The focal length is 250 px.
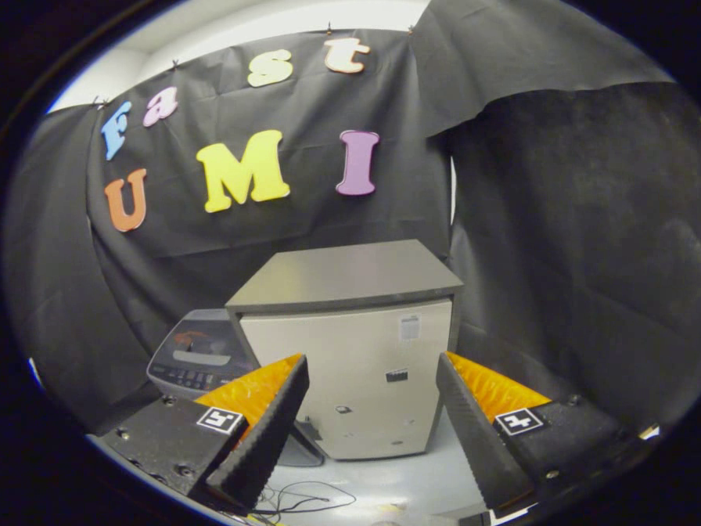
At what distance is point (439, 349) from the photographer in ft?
1.423

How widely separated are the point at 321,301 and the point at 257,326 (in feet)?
0.424

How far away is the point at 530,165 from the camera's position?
0.458 metres

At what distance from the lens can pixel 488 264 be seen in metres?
0.773

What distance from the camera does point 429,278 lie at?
1.380 feet

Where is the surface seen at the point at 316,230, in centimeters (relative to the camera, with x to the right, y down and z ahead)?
(-13.6, -14.6, 98.8)

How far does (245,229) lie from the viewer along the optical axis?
94.6 cm

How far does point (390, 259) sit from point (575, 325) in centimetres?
52.4

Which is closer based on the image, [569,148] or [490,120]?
[569,148]

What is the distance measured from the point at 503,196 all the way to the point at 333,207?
0.616 m

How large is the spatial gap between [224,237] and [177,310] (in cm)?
54.6

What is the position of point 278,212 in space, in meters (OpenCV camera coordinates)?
(-0.283, -0.223, 0.941)

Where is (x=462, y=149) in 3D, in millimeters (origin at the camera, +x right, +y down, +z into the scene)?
(382, -457, 735)

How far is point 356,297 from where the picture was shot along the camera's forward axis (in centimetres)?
38.2

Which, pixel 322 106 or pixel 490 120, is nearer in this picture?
pixel 490 120

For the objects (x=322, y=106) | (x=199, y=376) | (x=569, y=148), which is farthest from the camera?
(x=322, y=106)

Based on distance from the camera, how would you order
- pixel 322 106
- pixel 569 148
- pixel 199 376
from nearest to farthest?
pixel 569 148 < pixel 199 376 < pixel 322 106

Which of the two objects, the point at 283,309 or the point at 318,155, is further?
the point at 318,155

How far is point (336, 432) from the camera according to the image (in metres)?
0.543

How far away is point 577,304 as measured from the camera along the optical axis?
0.411 metres

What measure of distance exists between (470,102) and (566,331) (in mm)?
745

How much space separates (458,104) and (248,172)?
78.1 cm

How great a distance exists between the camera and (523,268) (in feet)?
1.976
